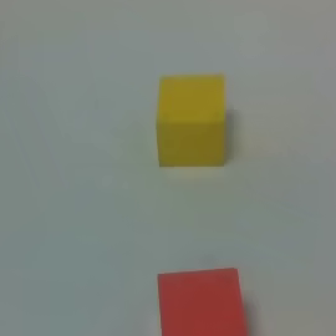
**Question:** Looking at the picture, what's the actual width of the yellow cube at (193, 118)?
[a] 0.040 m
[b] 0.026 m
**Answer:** a

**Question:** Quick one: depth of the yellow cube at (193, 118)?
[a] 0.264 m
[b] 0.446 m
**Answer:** b

